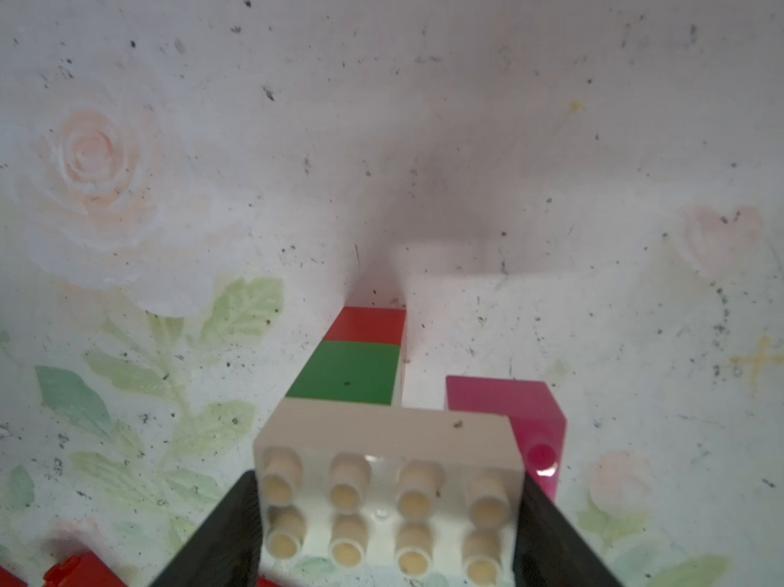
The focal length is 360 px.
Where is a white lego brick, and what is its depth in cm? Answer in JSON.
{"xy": [390, 486], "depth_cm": 8.0}
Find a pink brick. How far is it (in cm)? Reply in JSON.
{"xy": [535, 430], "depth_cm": 11.3}
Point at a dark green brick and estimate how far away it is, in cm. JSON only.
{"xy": [351, 370], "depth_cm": 12.7}
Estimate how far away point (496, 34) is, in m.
0.142
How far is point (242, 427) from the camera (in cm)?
20.1
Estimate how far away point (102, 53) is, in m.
0.150
